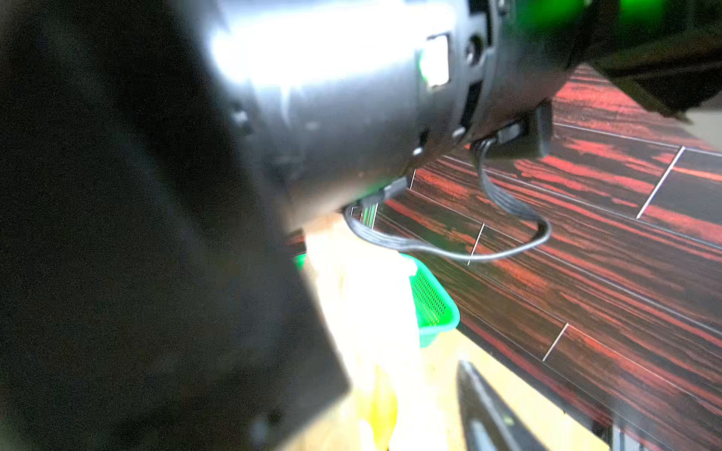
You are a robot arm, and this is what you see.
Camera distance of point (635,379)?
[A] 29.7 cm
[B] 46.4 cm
B
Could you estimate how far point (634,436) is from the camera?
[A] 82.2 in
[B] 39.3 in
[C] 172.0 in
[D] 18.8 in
D
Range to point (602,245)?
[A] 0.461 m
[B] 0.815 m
A
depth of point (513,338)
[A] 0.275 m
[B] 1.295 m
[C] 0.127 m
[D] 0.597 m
D
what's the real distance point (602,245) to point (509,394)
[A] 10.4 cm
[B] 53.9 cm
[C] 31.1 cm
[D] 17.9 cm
B
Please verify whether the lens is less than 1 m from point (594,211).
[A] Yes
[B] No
A
